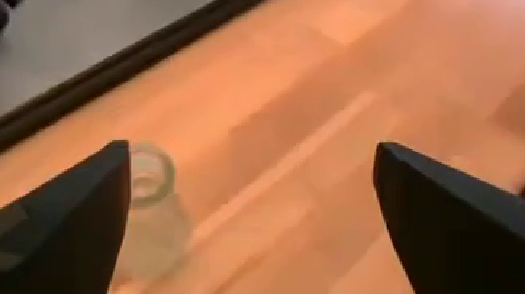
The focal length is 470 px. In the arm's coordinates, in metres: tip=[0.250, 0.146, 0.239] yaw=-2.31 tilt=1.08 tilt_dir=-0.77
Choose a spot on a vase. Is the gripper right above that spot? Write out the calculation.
Vase: pixel (150, 204)
Going straight down, the gripper lands: below the image
Gap right in the image: about -0.035 m
Gap up in the image: about 0.065 m
Image right, in the arm's axes = (cos(yaw), sin(yaw)) = (cos(-2.31), sin(-2.31)) = (-0.674, -0.739)
Image up, in the arm's axes = (-sin(yaw), cos(yaw)) = (0.739, -0.674)
Move = gap right * image right + gap up * image up = -0.035 * (-0.674, -0.739) + 0.065 * (0.739, -0.674) = (0.072, -0.018) m
New position = tip + move = (0.250, 0.146) + (0.072, -0.018) = (0.322, 0.128) m
Distance to move = sqrt(0.072^2 + (-0.018)^2) = 0.074 m
Lined up (within 0.02 m)? 0.074 >= 0.02, so no
